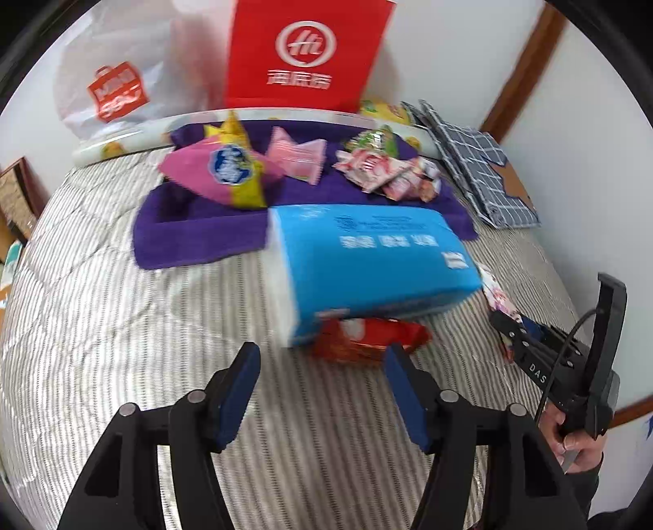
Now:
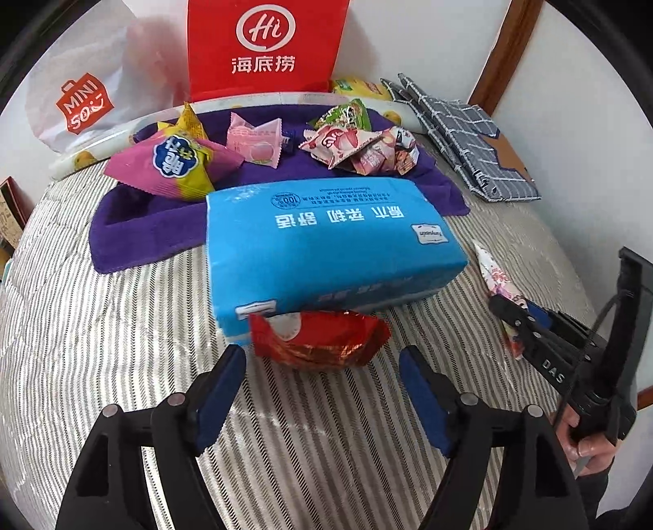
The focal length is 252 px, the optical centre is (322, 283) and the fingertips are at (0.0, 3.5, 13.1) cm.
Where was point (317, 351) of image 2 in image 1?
[374, 350]
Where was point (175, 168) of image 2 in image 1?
[229, 176]
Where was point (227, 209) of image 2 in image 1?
[299, 226]
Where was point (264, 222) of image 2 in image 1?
[331, 241]
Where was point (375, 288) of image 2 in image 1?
[415, 302]
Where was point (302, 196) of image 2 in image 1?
[358, 220]
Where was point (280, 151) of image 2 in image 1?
[321, 169]
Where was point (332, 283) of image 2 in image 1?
[385, 296]
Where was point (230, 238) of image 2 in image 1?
[306, 253]
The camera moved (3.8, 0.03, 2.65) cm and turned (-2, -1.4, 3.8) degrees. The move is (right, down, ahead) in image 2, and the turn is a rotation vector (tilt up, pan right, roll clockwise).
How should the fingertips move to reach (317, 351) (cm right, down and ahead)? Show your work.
Match in image 1: (374, 350)
Lens distortion: small
Corrected for the turn = (374, 350) rotated by (2, 1.4, -3.8) degrees = (384, 337)
Parallax in x = 384 - 317 = 67 px
Pixels from centre = 384 - 322 = 62 px
Depth = (focal length * move right - pixels from centre * move ahead) / parallax = (252 * 3.8 - 62 * 2.65) / 67 = (957.6 - 164.3) / 67 = 793.3 / 67 = 11.8 cm
Right of the camera = (x - centre x) * depth / focal length = (317 - 322) * 11.8 / 252 = -0.2 cm
Down from the camera = (y - centre y) * depth / focal length = (351 - 283) * 11.8 / 252 = 3.2 cm
From the fingertips = (right, down, depth) - fingertips = (-0.2, 3.2, 11.8) - (0.0, 3.5, 13.1) = (-0.2, -0.3, -1.3) cm
If I closed now, would that point be between the fingertips? yes
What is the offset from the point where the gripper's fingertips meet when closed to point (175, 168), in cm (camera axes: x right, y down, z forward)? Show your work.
Match in image 1: (229, 176)
Lens distortion: too large to triangulate
Depth by eye ≈ 15.6 cm
Right of the camera ≈ -11.5 cm
Down from the camera ≈ -9.0 cm
From the fingertips = (right, down, depth) - fingertips = (-11.5, -9.0, 15.6) - (0.0, 3.5, 13.1) = (-11.5, -12.5, 2.5) cm
If I closed now, would that point be between the fingertips? no
